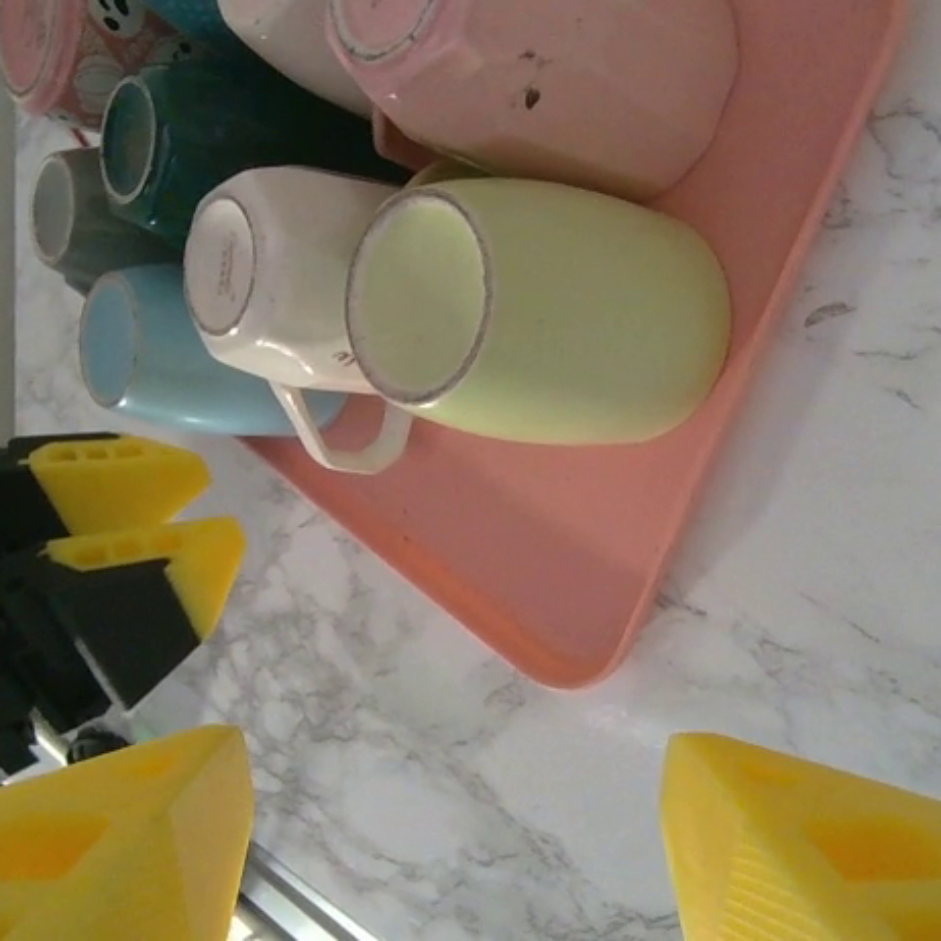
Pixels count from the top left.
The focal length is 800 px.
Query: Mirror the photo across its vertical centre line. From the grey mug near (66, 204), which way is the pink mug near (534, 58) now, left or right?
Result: left
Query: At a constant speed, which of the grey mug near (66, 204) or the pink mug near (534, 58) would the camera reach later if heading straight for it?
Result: the grey mug
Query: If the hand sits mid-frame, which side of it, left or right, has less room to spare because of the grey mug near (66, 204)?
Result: left
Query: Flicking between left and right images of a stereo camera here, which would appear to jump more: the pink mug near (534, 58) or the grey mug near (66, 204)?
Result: the pink mug
